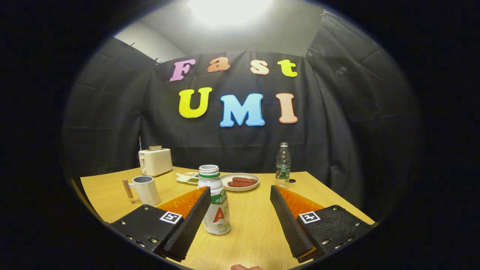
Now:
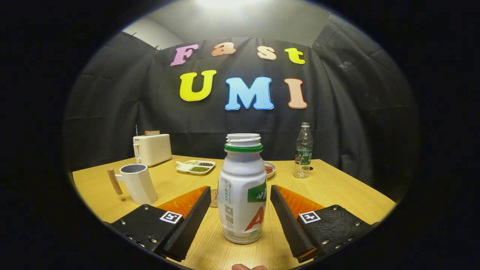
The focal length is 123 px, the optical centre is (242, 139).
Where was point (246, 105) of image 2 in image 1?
[239, 122]
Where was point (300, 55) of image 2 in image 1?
[292, 67]
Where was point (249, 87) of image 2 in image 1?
[241, 104]
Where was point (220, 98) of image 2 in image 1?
[215, 115]
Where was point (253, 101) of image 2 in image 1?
[246, 117]
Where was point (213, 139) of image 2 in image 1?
[209, 153]
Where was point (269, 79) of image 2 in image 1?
[261, 96]
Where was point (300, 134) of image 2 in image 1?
[279, 153]
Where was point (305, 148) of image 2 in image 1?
[283, 165]
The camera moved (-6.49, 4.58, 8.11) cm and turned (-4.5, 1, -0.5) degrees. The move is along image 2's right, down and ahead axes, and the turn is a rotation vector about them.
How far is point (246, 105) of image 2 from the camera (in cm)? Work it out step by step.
In image 1: (239, 122)
Lens distortion: too large to triangulate
Estimated depth ~ 79.9 cm
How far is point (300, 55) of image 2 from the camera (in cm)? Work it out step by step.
In image 1: (292, 67)
Lens distortion: too large to triangulate
Estimated depth ~ 75.6 cm
